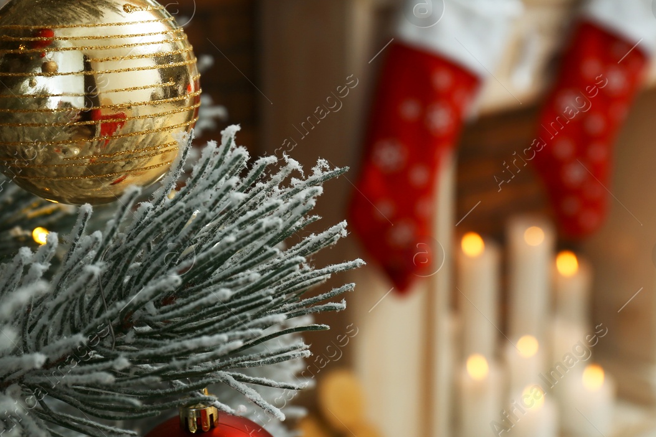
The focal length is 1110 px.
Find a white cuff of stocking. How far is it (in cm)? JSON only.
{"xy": [456, 22], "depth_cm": 135.0}
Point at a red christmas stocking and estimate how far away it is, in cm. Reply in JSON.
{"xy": [423, 111], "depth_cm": 134.6}
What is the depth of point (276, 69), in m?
1.443
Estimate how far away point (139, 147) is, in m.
0.632
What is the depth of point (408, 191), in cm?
135.7
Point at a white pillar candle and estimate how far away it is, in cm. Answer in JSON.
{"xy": [478, 296], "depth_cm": 164.3}
